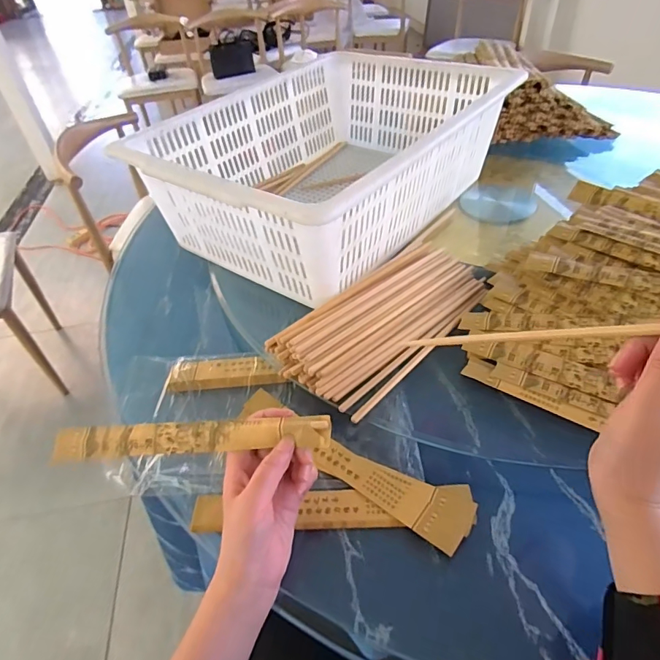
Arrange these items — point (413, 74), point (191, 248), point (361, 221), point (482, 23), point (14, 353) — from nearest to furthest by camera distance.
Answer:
1. point (361, 221)
2. point (191, 248)
3. point (413, 74)
4. point (14, 353)
5. point (482, 23)

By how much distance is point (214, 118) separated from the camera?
668mm

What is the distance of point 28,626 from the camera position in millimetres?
988

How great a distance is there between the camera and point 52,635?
980 mm

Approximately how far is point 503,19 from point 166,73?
59.78 inches

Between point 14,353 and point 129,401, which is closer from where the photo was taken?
point 129,401

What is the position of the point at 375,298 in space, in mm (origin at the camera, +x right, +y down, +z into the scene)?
(53, -36, 524)

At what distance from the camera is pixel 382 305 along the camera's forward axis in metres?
0.518

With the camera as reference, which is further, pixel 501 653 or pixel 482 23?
pixel 482 23

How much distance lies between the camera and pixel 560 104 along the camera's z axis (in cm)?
78.4

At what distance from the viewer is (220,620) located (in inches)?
13.19

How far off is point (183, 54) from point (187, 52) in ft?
0.413

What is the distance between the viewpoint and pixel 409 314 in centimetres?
51.9

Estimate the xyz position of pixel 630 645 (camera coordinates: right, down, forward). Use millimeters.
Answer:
(191, 201, 285)

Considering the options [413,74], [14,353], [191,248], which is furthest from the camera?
[14,353]

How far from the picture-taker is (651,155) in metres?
1.739

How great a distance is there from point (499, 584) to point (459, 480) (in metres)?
0.093

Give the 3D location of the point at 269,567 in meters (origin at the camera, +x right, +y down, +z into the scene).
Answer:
(-0.049, 0.190, 0.358)

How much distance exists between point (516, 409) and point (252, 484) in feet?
0.955

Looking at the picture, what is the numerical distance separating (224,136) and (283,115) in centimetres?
12.5

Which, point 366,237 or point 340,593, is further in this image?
point 366,237

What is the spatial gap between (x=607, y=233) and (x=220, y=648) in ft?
1.771

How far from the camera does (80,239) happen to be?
73.74 inches
